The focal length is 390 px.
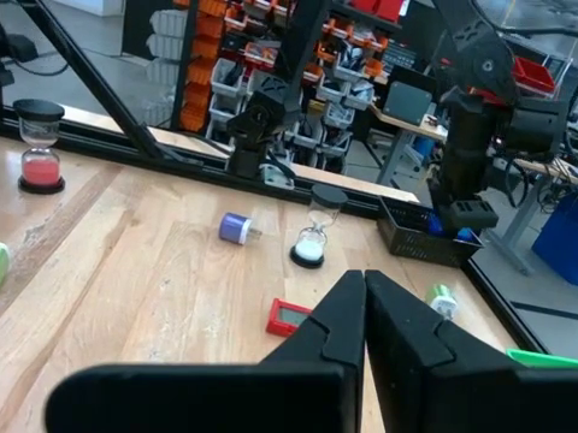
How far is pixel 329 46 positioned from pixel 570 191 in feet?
7.073

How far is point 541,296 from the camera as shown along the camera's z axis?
2.424m

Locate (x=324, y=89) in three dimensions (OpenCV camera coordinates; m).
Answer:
(0.193, -0.678, 2.073)

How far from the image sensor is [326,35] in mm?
2019

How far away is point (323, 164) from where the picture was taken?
232.2 cm

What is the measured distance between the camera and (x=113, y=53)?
12.895 feet

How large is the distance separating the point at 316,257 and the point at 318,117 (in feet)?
6.072

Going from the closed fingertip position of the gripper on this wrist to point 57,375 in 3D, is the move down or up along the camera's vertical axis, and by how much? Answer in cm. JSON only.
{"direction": "down", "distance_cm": 9.5}

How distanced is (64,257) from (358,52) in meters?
1.975

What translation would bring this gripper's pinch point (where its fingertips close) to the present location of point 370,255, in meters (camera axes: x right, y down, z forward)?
(0.100, 0.039, 0.459)

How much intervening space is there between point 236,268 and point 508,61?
0.397 m

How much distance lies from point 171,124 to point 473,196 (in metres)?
2.286

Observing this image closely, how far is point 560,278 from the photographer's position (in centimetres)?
275.6

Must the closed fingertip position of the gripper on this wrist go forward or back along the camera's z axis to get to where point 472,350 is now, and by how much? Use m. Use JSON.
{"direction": "back", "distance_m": 0.048}

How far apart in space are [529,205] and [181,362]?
9.871 feet

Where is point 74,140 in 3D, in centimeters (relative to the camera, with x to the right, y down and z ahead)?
(-30.6, -11.0, 58.6)

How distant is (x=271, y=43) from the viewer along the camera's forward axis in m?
2.115

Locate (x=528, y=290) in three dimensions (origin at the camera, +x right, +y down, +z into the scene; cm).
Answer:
(158.9, 49.3, 244.3)

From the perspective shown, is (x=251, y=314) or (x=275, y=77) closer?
(x=251, y=314)

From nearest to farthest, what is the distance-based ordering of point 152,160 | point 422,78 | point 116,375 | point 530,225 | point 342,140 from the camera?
point 116,375 < point 152,160 < point 422,78 < point 342,140 < point 530,225

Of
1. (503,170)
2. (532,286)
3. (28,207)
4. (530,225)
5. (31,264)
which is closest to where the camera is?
(31,264)

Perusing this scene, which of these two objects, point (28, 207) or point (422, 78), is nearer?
point (28, 207)

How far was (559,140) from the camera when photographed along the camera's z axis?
0.442 meters

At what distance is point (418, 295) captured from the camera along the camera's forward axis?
507 mm

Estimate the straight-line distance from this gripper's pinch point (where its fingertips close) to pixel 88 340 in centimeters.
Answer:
29.0

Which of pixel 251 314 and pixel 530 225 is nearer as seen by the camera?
pixel 251 314

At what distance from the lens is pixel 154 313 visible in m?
0.365
